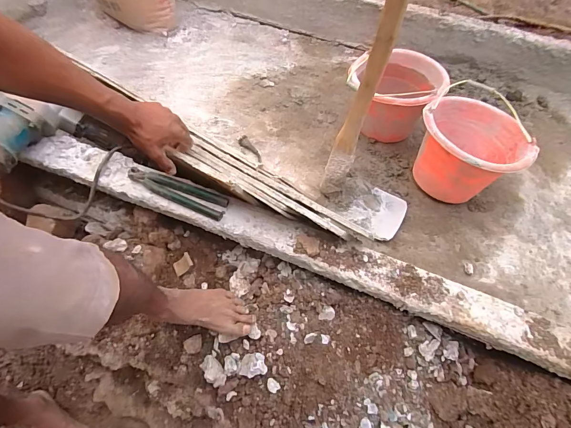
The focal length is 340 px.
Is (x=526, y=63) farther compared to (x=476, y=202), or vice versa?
(x=526, y=63)

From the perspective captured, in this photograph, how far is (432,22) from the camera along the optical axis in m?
1.253

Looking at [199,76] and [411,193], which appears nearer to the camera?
[411,193]

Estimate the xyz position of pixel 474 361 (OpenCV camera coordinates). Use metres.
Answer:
(0.377, 0.292, 0.669)

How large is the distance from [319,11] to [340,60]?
8.25 inches

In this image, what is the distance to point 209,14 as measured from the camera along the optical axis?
4.874 feet

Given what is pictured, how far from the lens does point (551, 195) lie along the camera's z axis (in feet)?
3.347

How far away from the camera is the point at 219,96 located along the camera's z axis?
3.966ft

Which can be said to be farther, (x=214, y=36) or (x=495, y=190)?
(x=214, y=36)

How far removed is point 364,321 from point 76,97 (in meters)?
0.605

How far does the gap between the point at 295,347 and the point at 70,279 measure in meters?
0.495

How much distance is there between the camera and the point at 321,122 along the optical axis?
45.37 inches

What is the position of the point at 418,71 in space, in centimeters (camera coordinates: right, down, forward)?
(42.8, -46.1, 108.5)

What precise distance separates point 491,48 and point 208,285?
129.7cm

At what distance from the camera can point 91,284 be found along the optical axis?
0.288 metres

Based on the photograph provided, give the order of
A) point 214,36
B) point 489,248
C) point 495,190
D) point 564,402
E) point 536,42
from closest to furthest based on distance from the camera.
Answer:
point 564,402 < point 489,248 < point 495,190 < point 536,42 < point 214,36

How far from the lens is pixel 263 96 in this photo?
121.8 centimetres

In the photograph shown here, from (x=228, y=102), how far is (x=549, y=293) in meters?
1.099

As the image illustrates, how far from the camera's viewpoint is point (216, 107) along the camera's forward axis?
117.7 cm

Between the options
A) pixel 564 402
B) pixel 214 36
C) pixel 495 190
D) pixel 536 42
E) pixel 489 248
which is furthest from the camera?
pixel 214 36

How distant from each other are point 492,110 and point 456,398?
29.27 inches

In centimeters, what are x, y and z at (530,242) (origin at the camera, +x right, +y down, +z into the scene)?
(66.7, 7.8, 91.4)

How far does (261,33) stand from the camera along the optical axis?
1.462 metres
